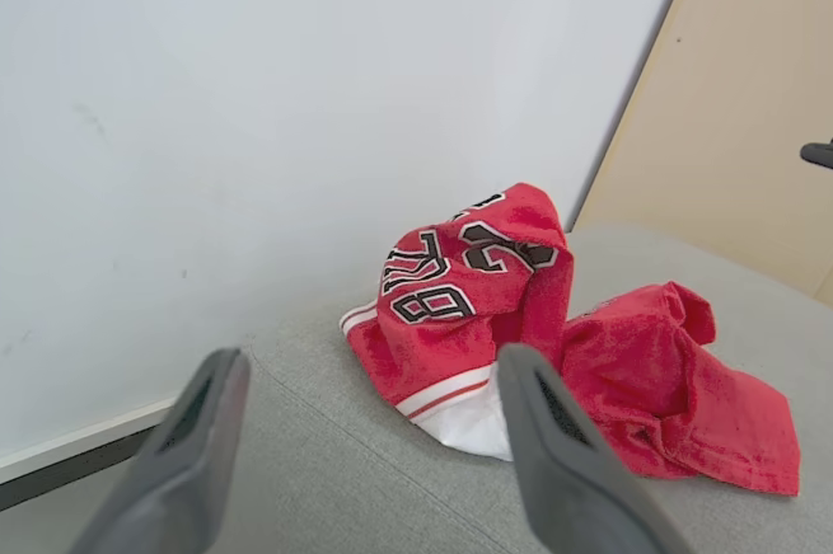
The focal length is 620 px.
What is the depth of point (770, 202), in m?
1.317
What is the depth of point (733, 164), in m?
1.345
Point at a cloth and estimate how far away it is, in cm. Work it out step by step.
Location: (473, 292)
Edge pixels: (406, 415), (555, 211)
Apparent size = √((555 - 406)² + (415 - 211)²) = 253 px
Physical size ≈ 17.6 cm
Distance = focal length · physical size / apparent size = 620 · 17.6 / 253 = 43.1 cm
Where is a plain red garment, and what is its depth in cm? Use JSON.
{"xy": [693, 419], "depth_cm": 39.0}
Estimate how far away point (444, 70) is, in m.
0.915
